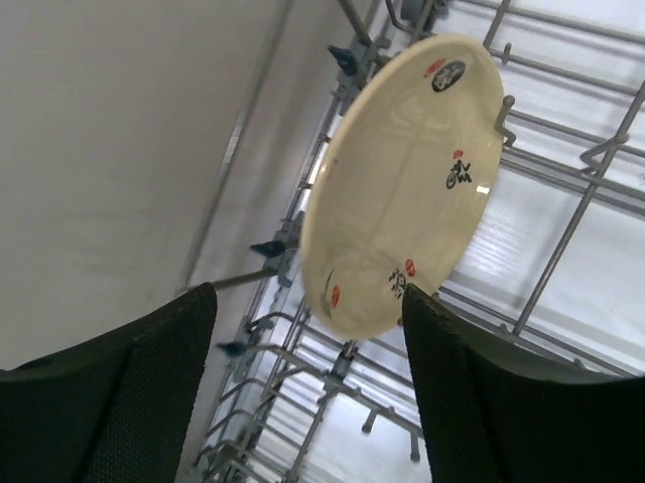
Question: From the jaws, how far left or right is the cream plate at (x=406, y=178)? (Unit: inches) Roughly is fine.
Answer: Approximately 2 inches right.

Question: how far away is the cream plate from the camera in this shot
(Unit: inches) Roughly is fine.
Answer: Its depth is about 8 inches.

